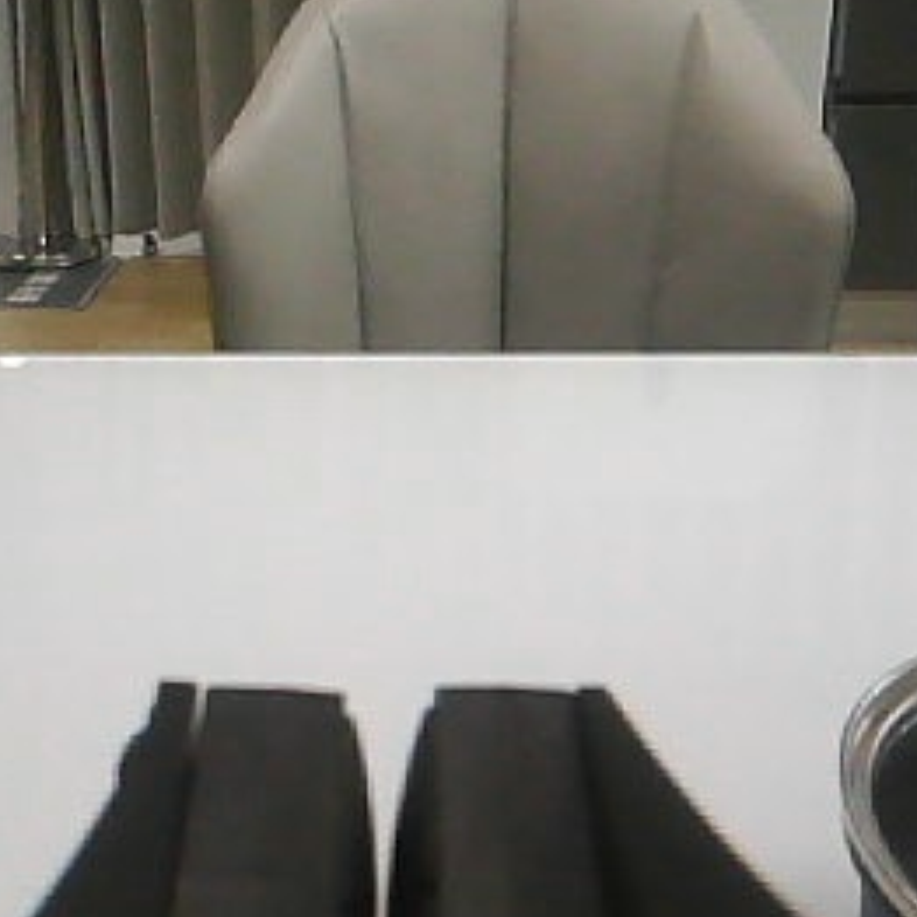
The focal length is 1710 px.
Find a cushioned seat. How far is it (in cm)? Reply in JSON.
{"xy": [505, 148], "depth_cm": 134.8}
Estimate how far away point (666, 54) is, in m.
1.30
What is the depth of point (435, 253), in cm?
133.9
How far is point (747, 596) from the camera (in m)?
0.63
